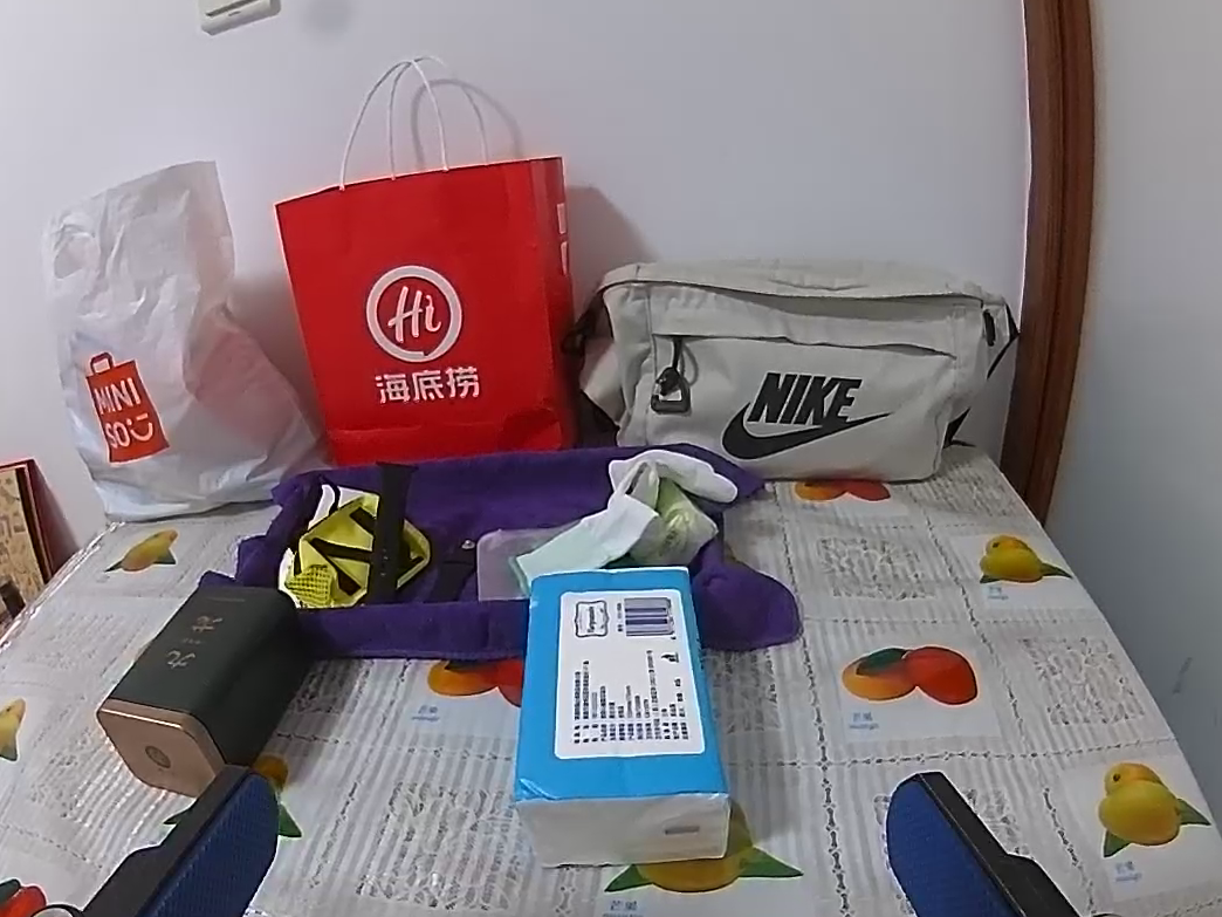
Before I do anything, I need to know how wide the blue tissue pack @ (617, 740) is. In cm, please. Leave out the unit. 9
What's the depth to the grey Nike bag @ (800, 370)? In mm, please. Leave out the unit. 549
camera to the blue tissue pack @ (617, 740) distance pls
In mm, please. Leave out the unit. 304
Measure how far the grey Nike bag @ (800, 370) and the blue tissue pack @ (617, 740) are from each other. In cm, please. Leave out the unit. 37
